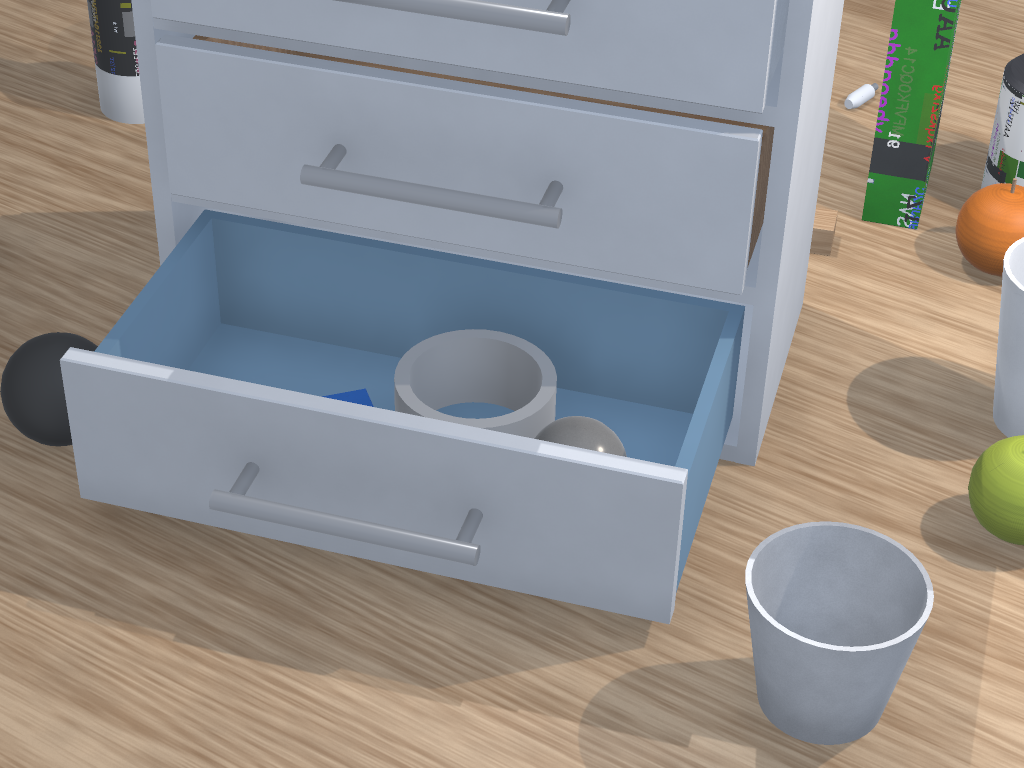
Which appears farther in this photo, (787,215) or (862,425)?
(862,425)

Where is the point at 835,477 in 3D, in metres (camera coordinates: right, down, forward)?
(0.190, 0.055, 1.137)

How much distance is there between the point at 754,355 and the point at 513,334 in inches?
5.95

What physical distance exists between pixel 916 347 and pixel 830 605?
289 millimetres

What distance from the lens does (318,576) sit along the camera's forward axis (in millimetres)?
1062

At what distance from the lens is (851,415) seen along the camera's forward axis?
118.4 cm

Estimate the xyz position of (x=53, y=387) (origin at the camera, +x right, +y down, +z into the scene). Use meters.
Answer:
(-0.260, 0.002, 1.102)

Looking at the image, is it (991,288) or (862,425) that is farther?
(991,288)

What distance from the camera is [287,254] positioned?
1.174m

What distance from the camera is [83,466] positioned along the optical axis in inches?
42.25

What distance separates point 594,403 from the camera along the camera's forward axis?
116.4cm

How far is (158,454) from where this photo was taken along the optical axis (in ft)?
3.448

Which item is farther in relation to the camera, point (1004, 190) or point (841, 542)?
point (1004, 190)

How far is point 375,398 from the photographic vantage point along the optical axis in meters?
1.164

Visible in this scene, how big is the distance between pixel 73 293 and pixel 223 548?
274 millimetres

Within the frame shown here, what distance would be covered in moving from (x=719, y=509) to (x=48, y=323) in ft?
1.474

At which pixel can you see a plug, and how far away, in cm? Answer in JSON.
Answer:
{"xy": [860, 96], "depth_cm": 147.8}

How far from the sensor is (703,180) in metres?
1.025
